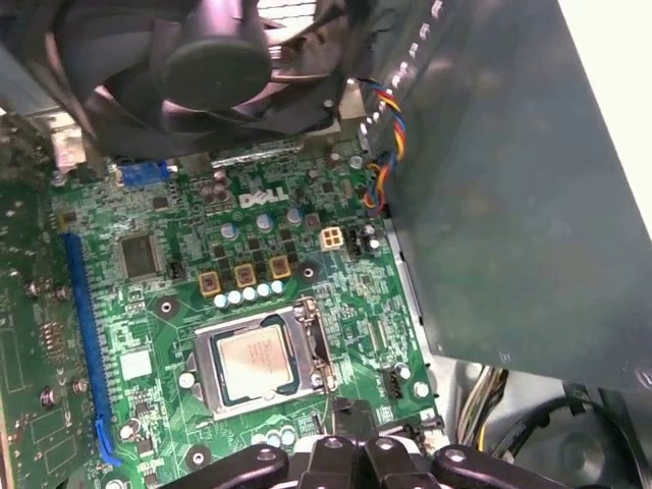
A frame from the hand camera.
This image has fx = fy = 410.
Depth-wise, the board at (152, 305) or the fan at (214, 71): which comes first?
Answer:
fan
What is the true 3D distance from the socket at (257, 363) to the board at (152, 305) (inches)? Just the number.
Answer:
2.4
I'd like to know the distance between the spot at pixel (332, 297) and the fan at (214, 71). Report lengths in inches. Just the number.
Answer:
5.2
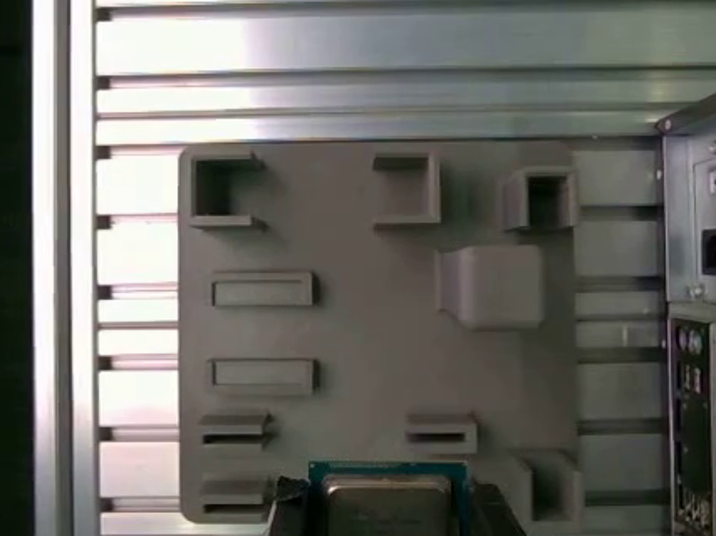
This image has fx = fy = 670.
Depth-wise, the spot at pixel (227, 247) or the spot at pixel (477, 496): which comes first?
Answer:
spot at pixel (477, 496)
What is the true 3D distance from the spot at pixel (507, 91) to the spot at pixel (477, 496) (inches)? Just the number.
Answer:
10.9
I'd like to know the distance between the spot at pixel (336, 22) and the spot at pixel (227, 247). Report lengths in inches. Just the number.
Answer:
5.6
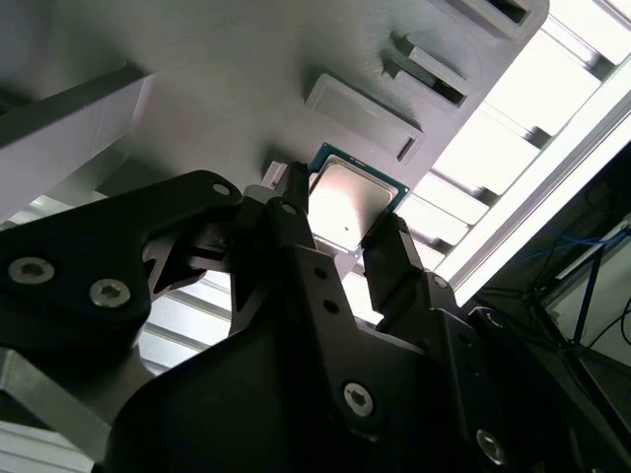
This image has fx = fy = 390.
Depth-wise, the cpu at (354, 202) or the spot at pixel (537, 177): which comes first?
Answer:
cpu at (354, 202)
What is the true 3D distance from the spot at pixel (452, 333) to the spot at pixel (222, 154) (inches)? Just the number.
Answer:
6.0
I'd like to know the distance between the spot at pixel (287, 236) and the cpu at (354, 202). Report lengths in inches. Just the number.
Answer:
2.2
